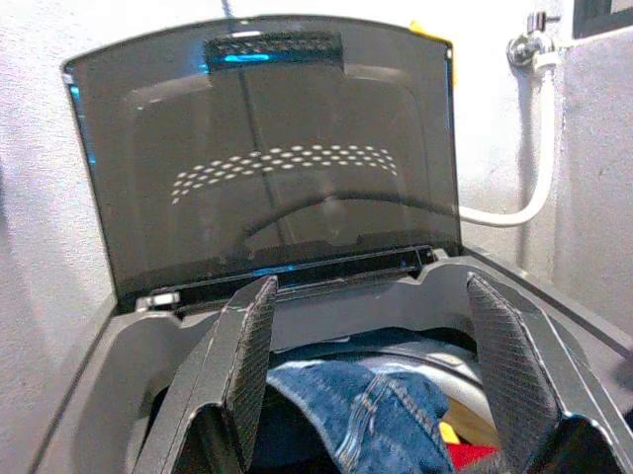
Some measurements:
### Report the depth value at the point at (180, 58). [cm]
42.5 cm

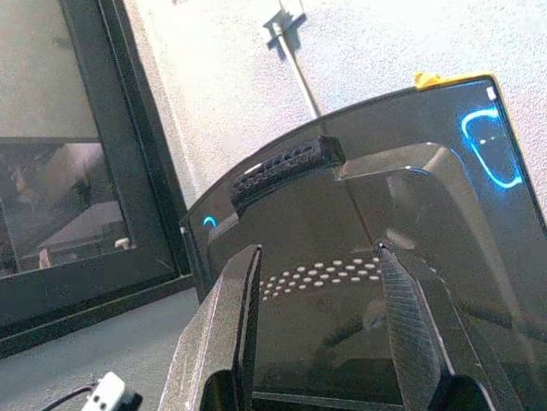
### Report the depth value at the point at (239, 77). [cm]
70.5 cm

